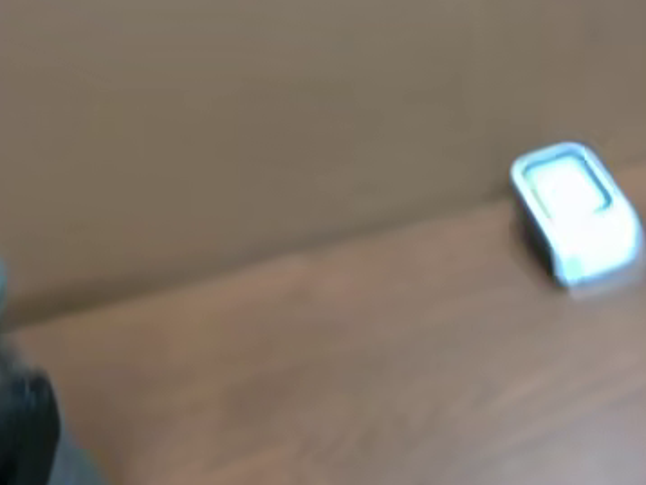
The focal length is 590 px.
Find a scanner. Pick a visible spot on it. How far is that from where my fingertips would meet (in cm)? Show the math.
Where the fingertips would meet: at (351, 406), depth ≈ 9.5 cm
Scanner: at (574, 211), depth ≈ 60.7 cm
Forward = object depth - fingertip depth = 60.7 - 9.5 = 51.2 cm
Right of the fingertips ≈ 22.7 cm
Down from the fingertips ≈ -2.1 cm
Straight-line distance = √(forward² + right² + down²) = √(51.2² + 22.7² + (-2.1)²) = 56.0 cm
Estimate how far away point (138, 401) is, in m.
0.63
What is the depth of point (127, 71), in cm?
59.6
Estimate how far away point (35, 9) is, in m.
0.55
